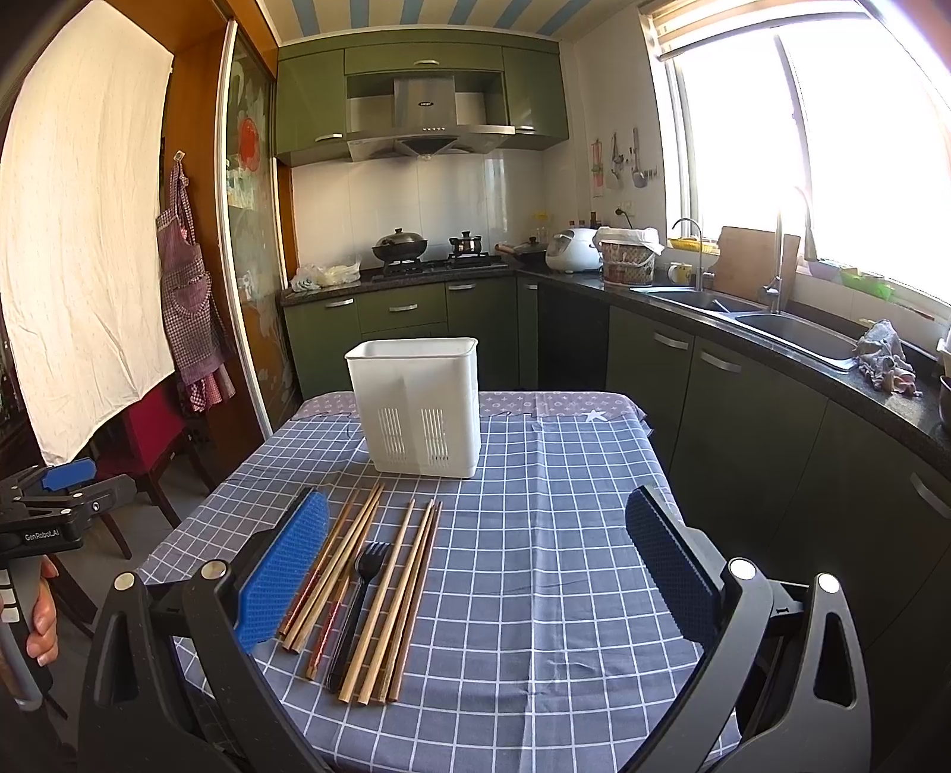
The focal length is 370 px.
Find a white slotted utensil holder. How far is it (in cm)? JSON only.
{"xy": [421, 406], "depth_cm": 39.8}
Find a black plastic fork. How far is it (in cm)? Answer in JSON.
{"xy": [356, 600], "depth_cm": 27.5}
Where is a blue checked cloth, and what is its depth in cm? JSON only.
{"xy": [547, 535], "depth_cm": 33.9}
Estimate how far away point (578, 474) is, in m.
0.425
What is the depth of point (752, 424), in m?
0.633
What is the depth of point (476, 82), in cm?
172.0
